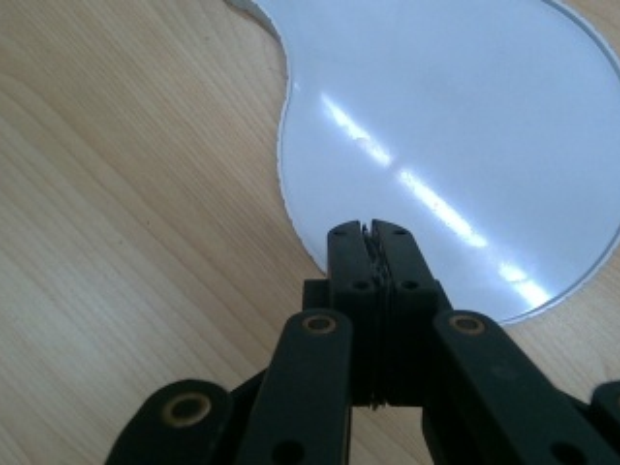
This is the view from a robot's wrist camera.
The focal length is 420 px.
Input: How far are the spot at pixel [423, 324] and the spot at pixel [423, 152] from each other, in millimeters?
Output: 136
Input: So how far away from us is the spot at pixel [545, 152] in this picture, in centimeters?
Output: 19.3
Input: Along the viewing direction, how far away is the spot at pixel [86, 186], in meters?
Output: 0.230
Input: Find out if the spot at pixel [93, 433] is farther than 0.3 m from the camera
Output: no
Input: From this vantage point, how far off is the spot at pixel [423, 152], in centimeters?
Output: 20.0
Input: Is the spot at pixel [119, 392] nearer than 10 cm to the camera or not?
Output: no
